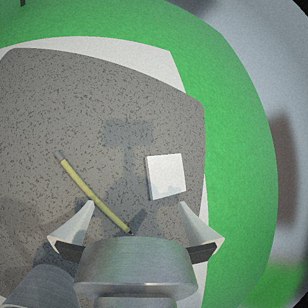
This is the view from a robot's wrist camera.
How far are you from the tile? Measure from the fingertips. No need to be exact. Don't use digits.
seven centimetres
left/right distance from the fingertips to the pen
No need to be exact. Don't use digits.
left five centimetres
